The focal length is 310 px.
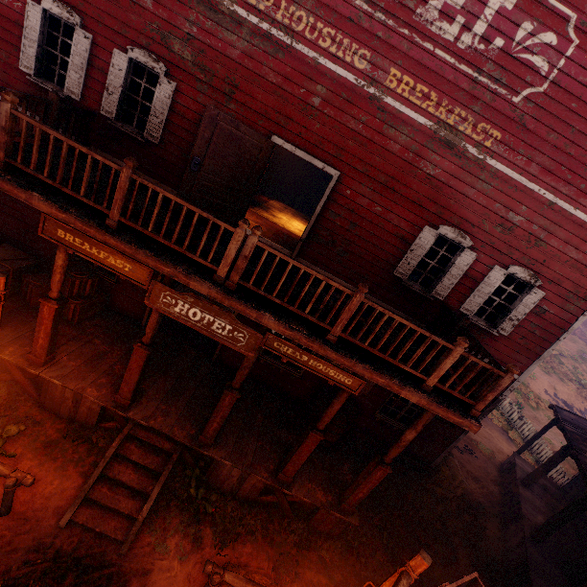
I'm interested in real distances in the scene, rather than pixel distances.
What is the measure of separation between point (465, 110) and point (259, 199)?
836 cm

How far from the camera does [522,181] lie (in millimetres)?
6820

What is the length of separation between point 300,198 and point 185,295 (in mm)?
15193

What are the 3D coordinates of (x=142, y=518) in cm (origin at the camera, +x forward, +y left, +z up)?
(565, 280, -417)

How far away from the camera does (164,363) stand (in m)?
8.30

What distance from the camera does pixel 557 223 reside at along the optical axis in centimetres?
703

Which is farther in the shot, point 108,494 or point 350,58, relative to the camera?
point 350,58

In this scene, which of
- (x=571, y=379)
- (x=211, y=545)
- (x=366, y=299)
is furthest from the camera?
(x=571, y=379)

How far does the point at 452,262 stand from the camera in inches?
299

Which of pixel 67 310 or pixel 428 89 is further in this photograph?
pixel 67 310

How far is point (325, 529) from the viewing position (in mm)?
7319

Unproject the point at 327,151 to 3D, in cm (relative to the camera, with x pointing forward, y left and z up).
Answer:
(705, -78, 325)

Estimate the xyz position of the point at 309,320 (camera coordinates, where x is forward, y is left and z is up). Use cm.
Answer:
(546, -28, -49)

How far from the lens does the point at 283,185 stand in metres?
18.8

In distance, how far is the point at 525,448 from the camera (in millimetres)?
13433

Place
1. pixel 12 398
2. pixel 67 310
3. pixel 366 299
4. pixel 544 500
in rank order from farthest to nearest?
pixel 544 500 → pixel 67 310 → pixel 12 398 → pixel 366 299

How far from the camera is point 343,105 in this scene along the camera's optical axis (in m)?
6.71

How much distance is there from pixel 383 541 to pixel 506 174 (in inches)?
372

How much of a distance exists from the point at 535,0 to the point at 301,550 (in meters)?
12.1

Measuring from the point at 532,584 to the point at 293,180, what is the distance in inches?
747

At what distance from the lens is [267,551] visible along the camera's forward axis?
6.53 meters

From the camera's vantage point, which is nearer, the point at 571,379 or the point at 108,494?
the point at 108,494

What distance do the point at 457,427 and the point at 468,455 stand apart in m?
5.95
